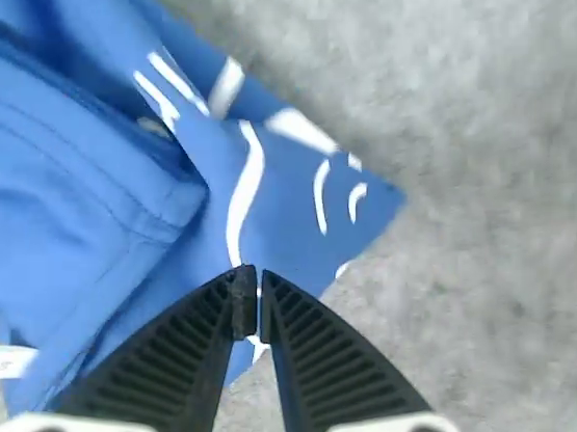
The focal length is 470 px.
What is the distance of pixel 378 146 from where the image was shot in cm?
15.3

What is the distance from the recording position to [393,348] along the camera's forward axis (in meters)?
0.189

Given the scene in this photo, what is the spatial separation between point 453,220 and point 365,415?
0.099 metres

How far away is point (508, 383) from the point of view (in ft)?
0.643

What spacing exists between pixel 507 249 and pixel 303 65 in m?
0.098

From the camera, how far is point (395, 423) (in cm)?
7.7

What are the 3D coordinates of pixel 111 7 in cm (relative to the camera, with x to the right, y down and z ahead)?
(-4.8, -5.6, 12.6)

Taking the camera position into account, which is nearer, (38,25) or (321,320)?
(321,320)

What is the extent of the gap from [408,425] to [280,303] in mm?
46

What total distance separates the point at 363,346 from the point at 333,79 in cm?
8.2

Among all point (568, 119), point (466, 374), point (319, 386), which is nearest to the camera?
point (319, 386)

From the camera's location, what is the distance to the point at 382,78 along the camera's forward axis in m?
0.144

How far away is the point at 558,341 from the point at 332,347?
0.432 feet

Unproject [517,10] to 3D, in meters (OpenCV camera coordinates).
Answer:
(0.067, -0.060, 0.135)

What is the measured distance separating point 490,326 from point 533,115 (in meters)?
0.083

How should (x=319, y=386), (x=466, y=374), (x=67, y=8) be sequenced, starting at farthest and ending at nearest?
(x=466, y=374)
(x=67, y=8)
(x=319, y=386)

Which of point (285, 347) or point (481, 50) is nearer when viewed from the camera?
point (285, 347)

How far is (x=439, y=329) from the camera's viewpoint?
7.28 inches

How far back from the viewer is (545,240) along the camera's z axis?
0.549 feet

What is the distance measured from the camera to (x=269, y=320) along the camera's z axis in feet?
0.386

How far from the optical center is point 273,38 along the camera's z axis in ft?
0.455

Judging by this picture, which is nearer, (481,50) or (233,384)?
(481,50)

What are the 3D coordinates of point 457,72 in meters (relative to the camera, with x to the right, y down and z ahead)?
(0.052, -0.044, 0.143)
